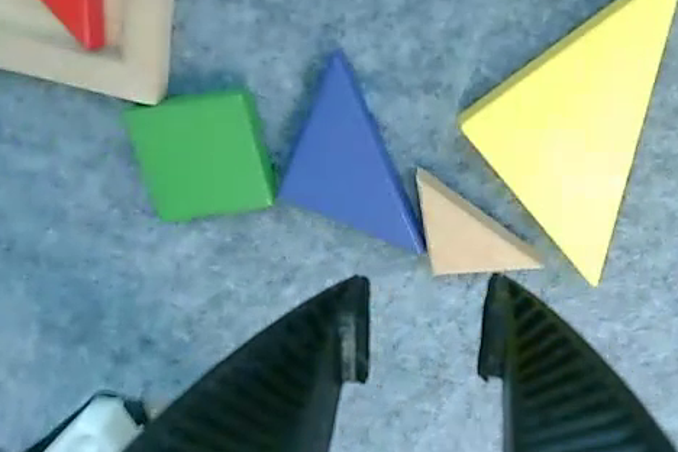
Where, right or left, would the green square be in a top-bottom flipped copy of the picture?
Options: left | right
left
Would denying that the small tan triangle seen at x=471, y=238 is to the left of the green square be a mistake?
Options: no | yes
no
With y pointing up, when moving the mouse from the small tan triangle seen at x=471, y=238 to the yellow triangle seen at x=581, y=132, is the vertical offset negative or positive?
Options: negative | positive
positive
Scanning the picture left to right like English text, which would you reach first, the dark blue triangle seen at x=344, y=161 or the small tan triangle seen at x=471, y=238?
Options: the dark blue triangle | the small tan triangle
the dark blue triangle
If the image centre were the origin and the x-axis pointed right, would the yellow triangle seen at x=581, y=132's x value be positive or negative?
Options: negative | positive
positive
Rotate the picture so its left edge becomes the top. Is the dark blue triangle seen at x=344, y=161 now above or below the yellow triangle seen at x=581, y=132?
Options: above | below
above
